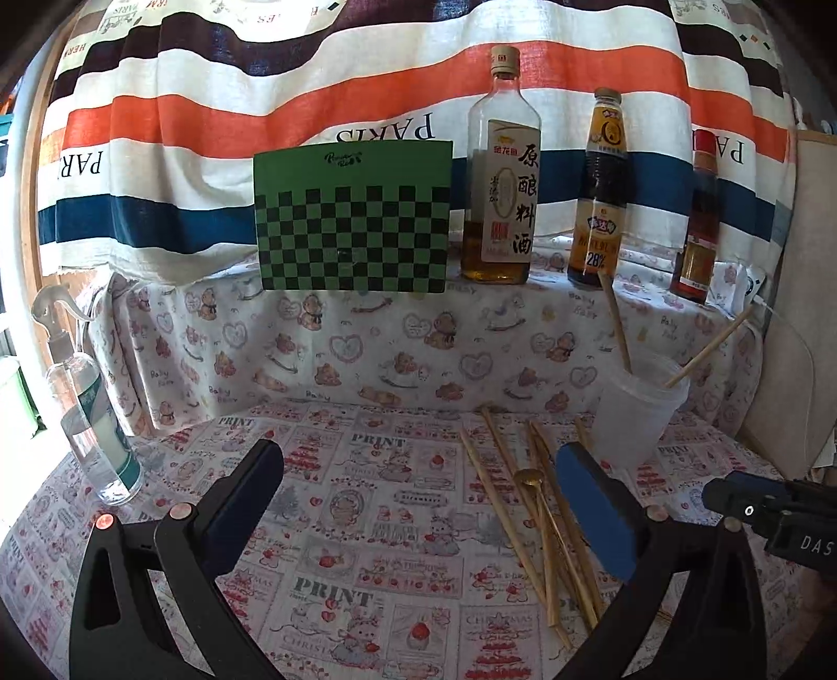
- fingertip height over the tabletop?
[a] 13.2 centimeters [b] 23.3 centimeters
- a
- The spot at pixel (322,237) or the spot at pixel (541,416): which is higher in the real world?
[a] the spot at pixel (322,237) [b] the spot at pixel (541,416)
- a
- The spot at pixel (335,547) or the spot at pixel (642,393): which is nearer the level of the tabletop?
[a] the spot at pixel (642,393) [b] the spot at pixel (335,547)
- b
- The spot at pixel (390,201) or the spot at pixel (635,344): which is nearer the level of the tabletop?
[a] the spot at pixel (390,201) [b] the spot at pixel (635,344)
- b
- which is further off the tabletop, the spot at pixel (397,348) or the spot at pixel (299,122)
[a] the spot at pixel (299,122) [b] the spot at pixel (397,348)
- a
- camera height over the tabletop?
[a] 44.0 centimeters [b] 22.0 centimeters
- b
